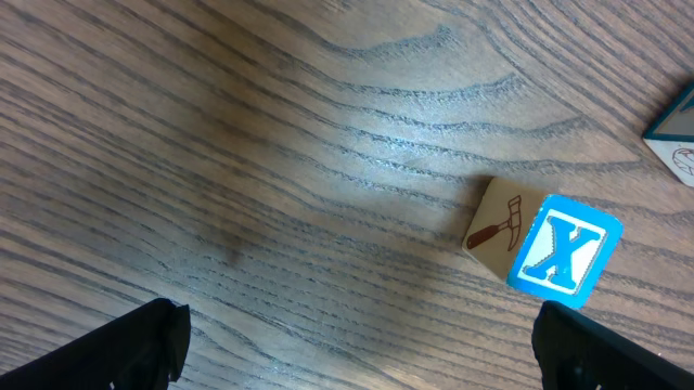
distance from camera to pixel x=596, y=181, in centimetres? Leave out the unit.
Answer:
13.7
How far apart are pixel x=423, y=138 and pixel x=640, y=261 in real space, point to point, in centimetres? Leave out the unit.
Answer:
11.1
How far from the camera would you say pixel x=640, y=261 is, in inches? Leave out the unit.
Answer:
5.8
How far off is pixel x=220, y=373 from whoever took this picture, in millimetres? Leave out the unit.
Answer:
133
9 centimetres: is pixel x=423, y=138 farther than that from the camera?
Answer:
Yes
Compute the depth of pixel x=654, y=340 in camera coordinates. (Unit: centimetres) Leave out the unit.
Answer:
15.8
